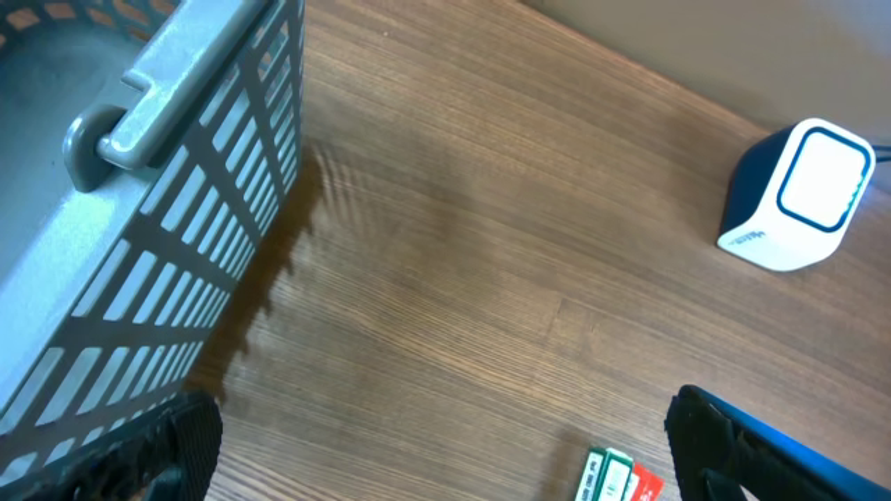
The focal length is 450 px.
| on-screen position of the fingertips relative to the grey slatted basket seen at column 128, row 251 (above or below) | below |
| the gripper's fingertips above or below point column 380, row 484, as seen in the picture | above |
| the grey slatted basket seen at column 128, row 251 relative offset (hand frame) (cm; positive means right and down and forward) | -10, -1, +5 |
